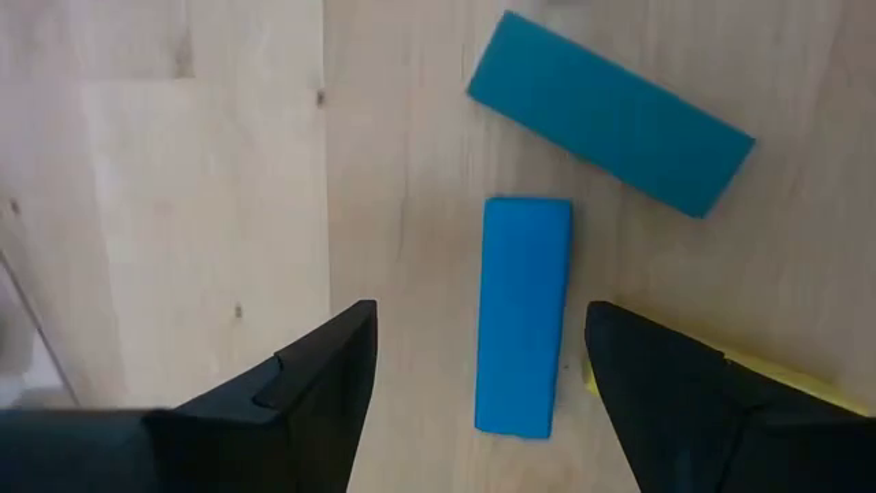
Measured only along the gripper's pointing direction, how far away from the fingertips is the blue block at pixel (594, 108)? [centimetres] Round it. Tell me briefly.
=> 3 centimetres more.
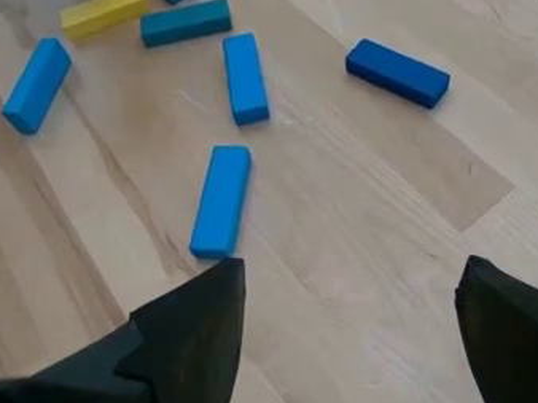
Measured only along the gripper's pointing direction, how far away from the fingertips is the blue block at pixel (413, 80)? [centimetres] Round it. Tell me briefly.
=> 26 centimetres more.
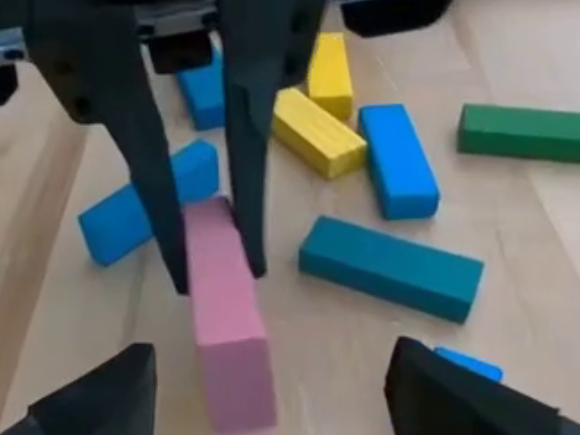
Measured only along the gripper's pointing direction, how far away from the fingertips is the pink block at pixel (224, 299)? [centimetres] Round it. Tell me briefly.
=> 2 centimetres more.
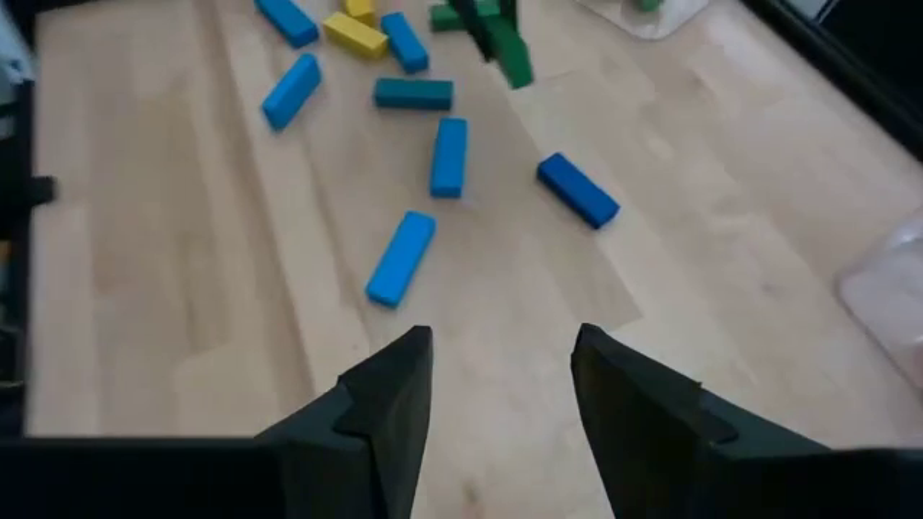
Measured only along the gripper's pointing direction, how far away from the fingertips is the blue bar at pixel (392, 276)? [centimetres] Round it. Tell me briefly.
=> 22 centimetres more.
